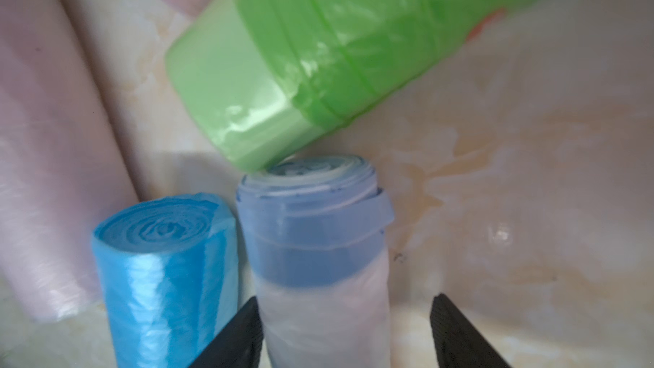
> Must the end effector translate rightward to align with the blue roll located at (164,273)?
Nope.
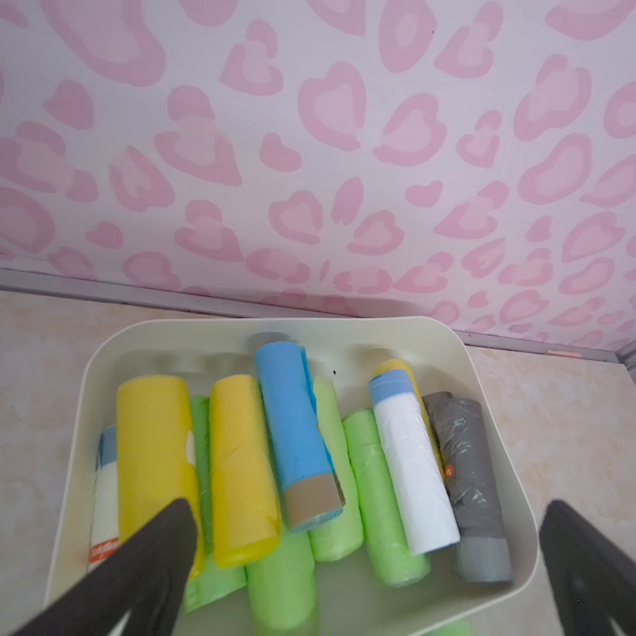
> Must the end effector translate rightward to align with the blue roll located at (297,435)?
Nope.
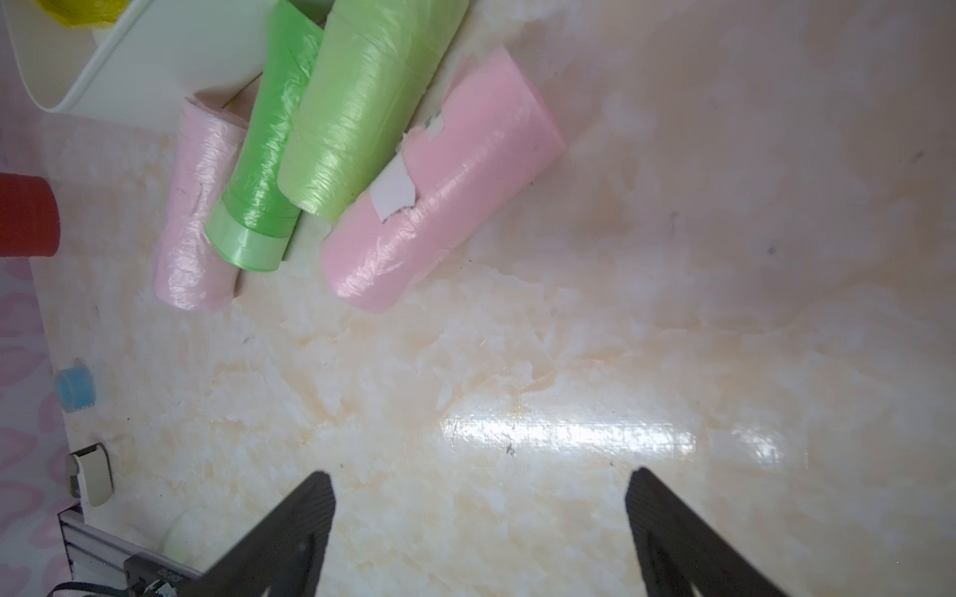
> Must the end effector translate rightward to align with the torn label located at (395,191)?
Nope.
